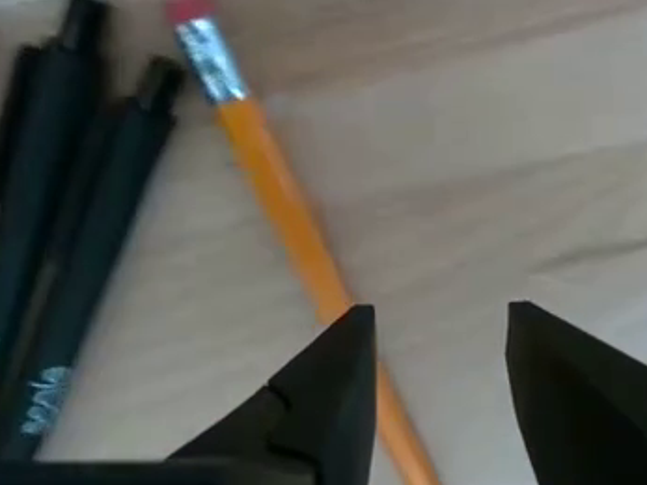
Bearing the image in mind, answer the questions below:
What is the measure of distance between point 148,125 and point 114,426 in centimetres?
7.6

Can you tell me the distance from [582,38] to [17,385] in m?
0.14

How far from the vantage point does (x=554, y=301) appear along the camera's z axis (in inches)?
5.52

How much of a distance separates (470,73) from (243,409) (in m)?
0.08

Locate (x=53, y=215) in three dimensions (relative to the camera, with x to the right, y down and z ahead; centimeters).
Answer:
(-5.1, -0.5, 12.0)

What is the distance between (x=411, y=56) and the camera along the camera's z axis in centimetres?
11.4

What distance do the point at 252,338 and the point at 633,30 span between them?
0.10 metres

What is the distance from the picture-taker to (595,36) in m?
0.11

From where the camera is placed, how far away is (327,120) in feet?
0.39

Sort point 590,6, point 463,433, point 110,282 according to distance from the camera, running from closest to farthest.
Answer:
point 590,6 < point 110,282 < point 463,433

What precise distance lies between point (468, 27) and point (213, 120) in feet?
0.17

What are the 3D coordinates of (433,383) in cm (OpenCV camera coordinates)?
(2.7, 3.5, 14.9)

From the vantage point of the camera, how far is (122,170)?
0.377 ft

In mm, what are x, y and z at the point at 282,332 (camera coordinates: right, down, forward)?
(-9, 20, 140)

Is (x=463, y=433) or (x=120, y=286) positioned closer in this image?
(x=120, y=286)

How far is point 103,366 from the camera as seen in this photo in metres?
0.14

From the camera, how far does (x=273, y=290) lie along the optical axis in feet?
0.44

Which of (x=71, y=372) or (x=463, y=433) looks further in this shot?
(x=463, y=433)

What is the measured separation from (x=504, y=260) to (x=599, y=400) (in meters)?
0.07

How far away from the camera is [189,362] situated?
0.466 feet

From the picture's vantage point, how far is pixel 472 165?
0.12 m

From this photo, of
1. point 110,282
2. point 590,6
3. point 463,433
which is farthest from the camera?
point 463,433
